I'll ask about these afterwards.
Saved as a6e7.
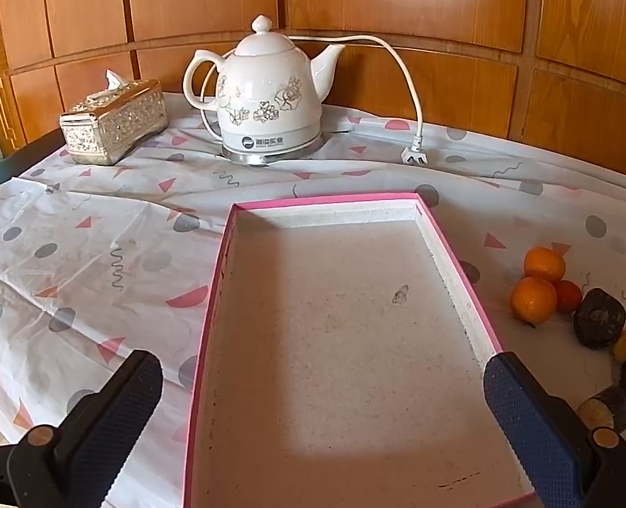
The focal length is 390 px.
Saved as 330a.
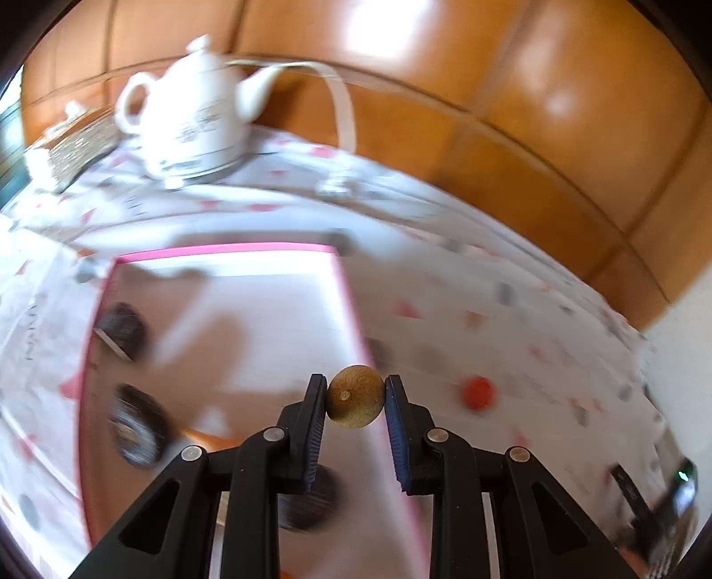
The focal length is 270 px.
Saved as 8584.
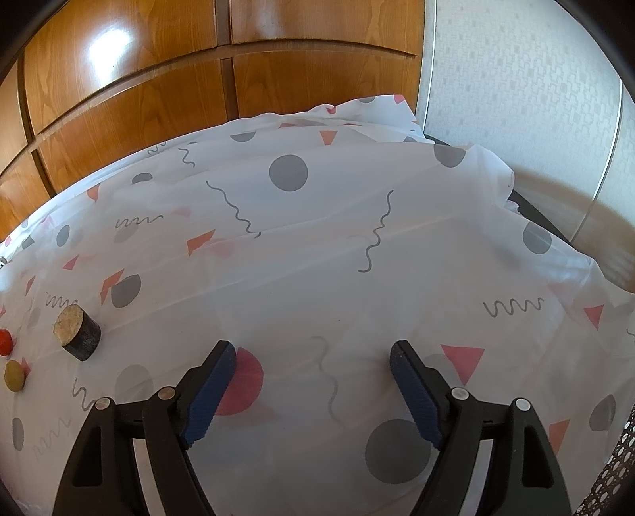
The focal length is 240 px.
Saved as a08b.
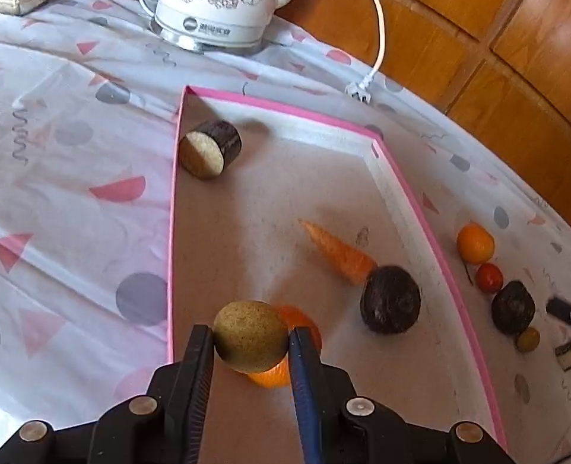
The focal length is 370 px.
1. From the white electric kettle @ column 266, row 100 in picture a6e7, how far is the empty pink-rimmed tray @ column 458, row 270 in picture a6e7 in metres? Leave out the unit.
0.323
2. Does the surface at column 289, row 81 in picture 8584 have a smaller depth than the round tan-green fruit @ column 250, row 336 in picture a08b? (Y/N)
N.
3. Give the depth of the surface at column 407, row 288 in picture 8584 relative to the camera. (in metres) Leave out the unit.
0.141
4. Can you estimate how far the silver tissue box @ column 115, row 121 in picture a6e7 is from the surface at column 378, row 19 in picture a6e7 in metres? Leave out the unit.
0.438
